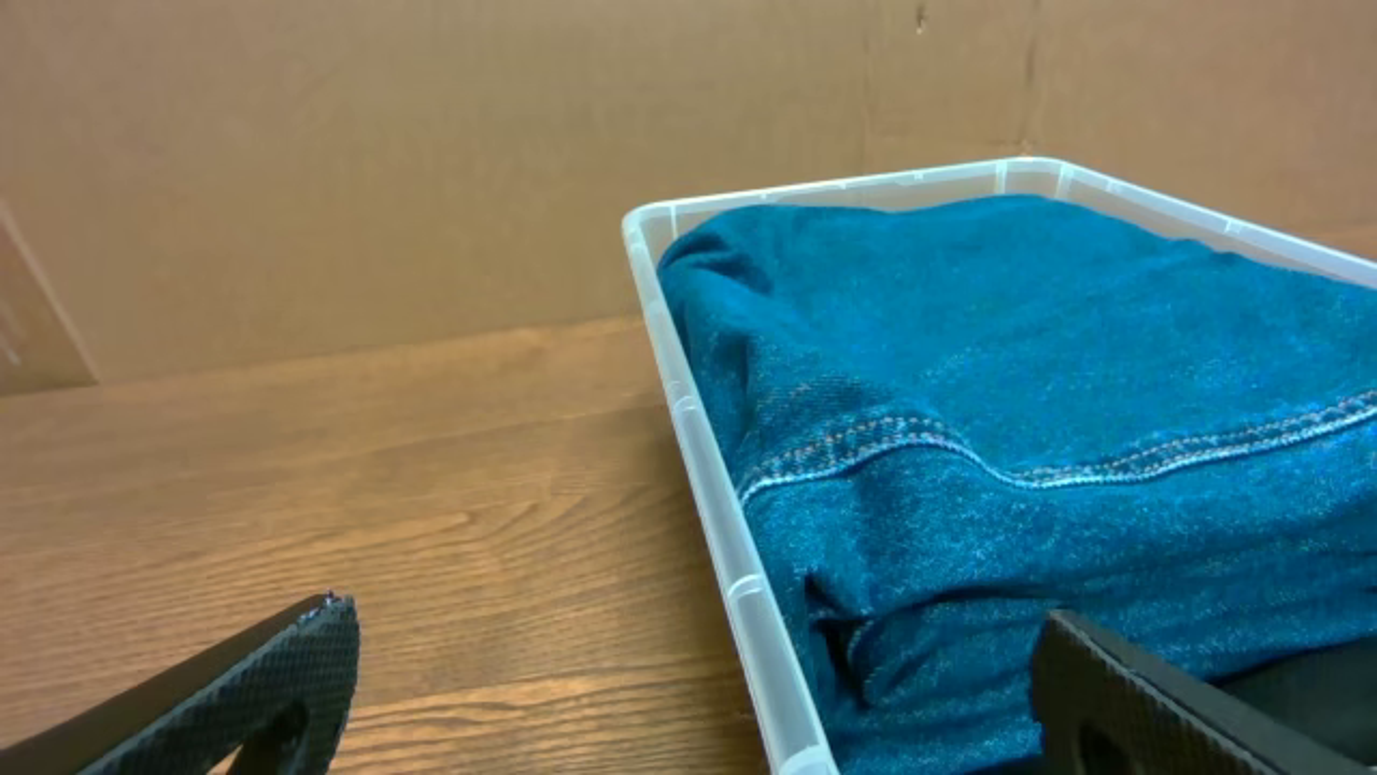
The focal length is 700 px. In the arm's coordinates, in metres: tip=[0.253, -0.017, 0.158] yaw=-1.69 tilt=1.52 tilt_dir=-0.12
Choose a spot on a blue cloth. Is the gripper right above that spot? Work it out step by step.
Blue cloth: at (1040, 401)
Spot straight below the gripper: below the image
Gap right in the image: about 0.110 m
Gap up in the image: about 0.129 m
Image right, in the arm's axes = (cos(yaw), sin(yaw)) = (cos(-1.69), sin(-1.69)) = (-0.119, -0.993)
Image up, in the arm's axes = (-sin(yaw), cos(yaw)) = (0.993, -0.119)
Move = gap right * image right + gap up * image up = 0.110 * (-0.119, -0.993) + 0.129 * (0.993, -0.119) = (0.115, -0.125) m
Goal = tip + move = (0.253, -0.017) + (0.115, -0.125) = (0.368, -0.142) m
Distance to move = sqrt(0.115^2 + (-0.125)^2) = 0.170 m
Lined up (within 0.02 m)? 0.170 >= 0.02, so no
